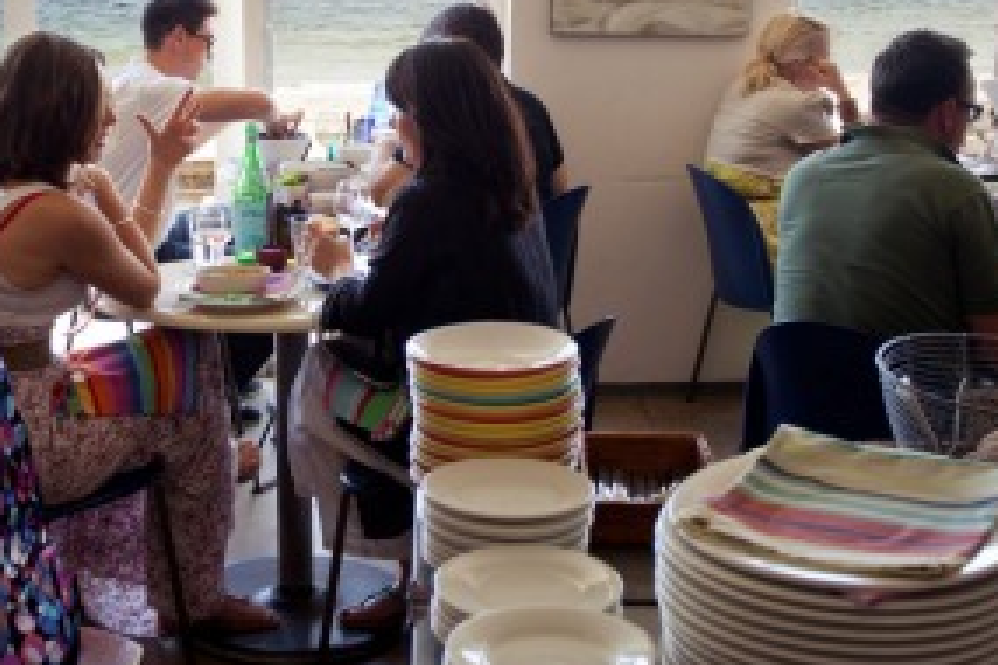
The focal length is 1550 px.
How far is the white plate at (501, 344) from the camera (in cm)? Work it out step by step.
Edges: (405, 347), (576, 348)
Actual span ≈ 25.3 cm
Apparent span = sqrt((576 - 405)^2 + (348 - 347)^2) = 171 px
Distance from the camera = focal length * actual span / apparent span = 1550 * 25.3 / 171 = 229.3 cm
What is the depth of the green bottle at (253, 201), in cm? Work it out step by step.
Edges: (251, 123), (251, 261)
Actual span ≈ 35.4 cm
Apparent span = 261 - 123 = 138 px
Distance from the camera = focal length * actual span / apparent span = 1550 * 35.4 / 138 = 397.6 cm
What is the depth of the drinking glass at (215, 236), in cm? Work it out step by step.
Edges: (211, 201), (213, 264)
Actual span ≈ 15.5 cm
Apparent span = sqrt((213 - 211)^2 + (264 - 201)^2) = 63 px
Distance from the camera = focal length * actual span / apparent span = 1550 * 15.5 / 63 = 381.3 cm
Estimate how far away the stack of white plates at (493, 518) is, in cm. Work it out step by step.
Edges: (415, 518), (594, 496)
Actual span ≈ 20.3 cm
Apparent span = sqrt((594 - 415)^2 + (518 - 496)^2) = 180 px
Distance from the camera = focal length * actual span / apparent span = 1550 * 20.3 / 180 = 174.8 cm
